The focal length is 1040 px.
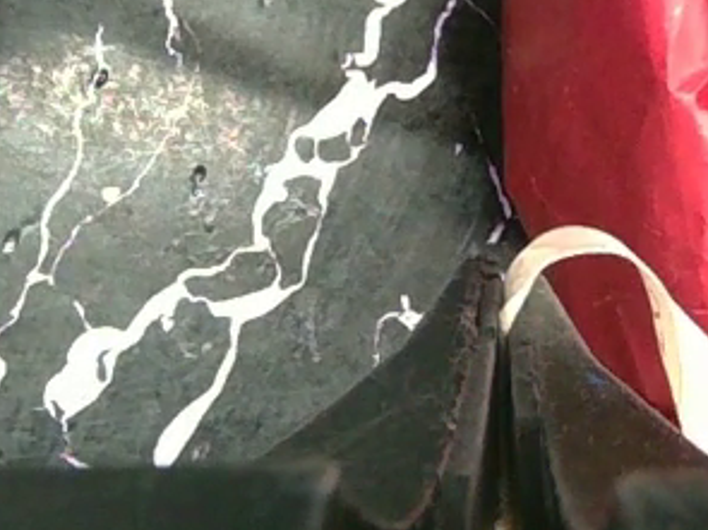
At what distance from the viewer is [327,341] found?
0.239m

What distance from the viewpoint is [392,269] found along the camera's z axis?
0.237 m

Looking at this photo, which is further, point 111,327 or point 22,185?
point 111,327

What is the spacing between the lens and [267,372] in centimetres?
23.5

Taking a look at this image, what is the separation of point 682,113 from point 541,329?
74 millimetres

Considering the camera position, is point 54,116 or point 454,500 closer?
point 454,500

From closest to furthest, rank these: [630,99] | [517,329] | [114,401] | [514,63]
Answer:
[517,329], [630,99], [514,63], [114,401]

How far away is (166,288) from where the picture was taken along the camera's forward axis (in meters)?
0.213

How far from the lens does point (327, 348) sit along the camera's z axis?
0.788 ft

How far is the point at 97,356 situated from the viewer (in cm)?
21.3

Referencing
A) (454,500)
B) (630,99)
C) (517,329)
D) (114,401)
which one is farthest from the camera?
(114,401)

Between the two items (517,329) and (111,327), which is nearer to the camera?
(517,329)

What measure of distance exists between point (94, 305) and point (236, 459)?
56 millimetres

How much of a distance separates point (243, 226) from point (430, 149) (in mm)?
44

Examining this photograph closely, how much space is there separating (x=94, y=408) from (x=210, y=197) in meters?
0.049

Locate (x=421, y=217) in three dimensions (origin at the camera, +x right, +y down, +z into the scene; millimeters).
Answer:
(16, -11, 233)

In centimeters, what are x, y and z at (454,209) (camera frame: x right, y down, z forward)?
(2.4, -1.3, 23.7)

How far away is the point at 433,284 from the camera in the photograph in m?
0.245

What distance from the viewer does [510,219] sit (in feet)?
0.811

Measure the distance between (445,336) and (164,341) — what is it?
0.374 ft

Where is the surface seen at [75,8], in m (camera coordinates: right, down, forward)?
(-0.045, -0.043, 0.177)

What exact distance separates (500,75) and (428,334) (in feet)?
0.399

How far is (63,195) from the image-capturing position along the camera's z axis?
19.3 centimetres
